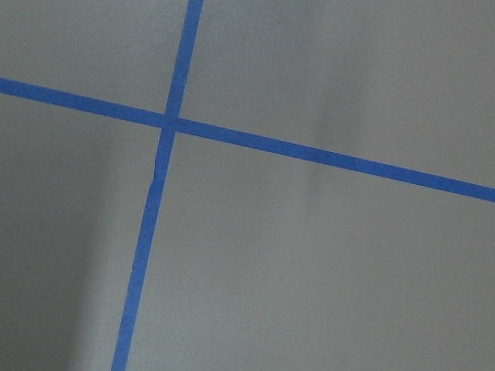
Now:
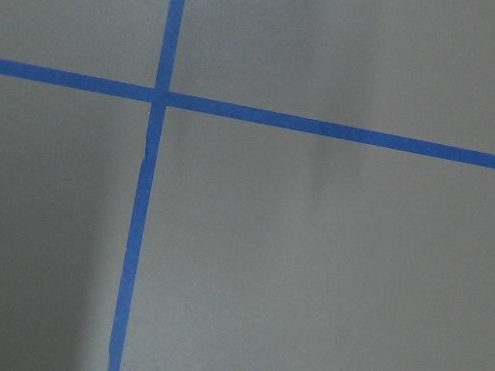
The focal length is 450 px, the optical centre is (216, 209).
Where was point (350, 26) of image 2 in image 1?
[354, 61]
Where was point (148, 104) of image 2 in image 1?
[158, 130]
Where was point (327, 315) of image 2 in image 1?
[325, 338]
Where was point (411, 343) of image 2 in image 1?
[404, 366]
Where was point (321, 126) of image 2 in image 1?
[324, 155]
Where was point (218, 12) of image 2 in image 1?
[229, 42]
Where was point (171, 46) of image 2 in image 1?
[182, 73]
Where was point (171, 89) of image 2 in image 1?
[180, 115]
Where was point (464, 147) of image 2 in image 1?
[458, 180]
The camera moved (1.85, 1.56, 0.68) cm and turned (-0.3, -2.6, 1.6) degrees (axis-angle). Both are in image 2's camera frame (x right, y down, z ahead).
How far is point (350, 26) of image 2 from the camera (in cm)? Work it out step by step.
In image 1: (354, 61)
Lens distortion: small
Corrected for the turn = (354, 61) rotated by (0.3, 2.6, -1.6) degrees = (373, 52)
Parallax in y = 52 - 26 = 26 px
Pixels from centre = 52 - 209 = -157 px
Depth = (focal length · move down - pixels from centre · move ahead) / parallax = (450 · 1.56 - (-157) · 0.68) / 26 = (702 - (-106.76)) / 26 = 808.76 / 26 = 31.1 cm
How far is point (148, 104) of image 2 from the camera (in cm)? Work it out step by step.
In image 1: (158, 130)
Lens distortion: small
Corrected for the turn = (158, 130) rotated by (0.3, 2.6, -1.6) degrees = (176, 129)
Parallax in x = 176 - 148 = 28 px
Pixels from centre = 176 - 216 = -40 px
Depth = (focal length · move right - pixels from centre · move ahead) / parallax = (450 · 1.85 - (-40) · 0.68) / 28 = (832.5 - (-27.2)) / 28 = 859.7 / 28 = 30.7 cm
